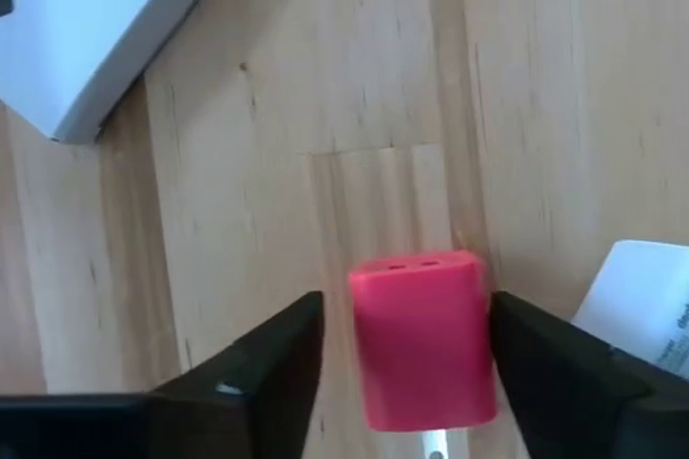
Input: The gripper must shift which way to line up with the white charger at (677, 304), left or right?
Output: right
